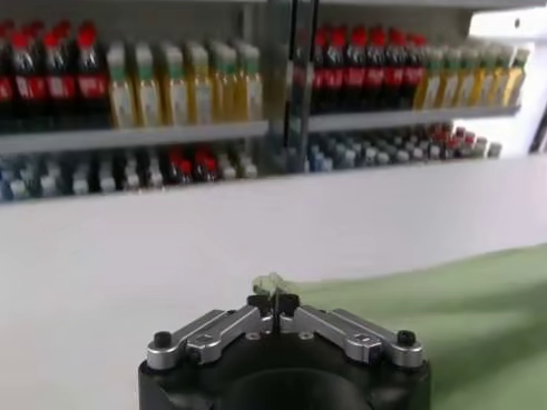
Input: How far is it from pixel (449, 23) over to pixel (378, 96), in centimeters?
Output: Close to 65.6cm.
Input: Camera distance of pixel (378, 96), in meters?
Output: The camera is 1.216m from pixel (378, 96).
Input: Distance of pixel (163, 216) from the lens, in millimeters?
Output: Approximately 475mm.
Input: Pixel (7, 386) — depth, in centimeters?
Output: It's about 26.5cm away.
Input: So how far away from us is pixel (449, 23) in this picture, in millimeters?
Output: Depth: 1560mm.
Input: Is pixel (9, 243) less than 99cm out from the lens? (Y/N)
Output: Y
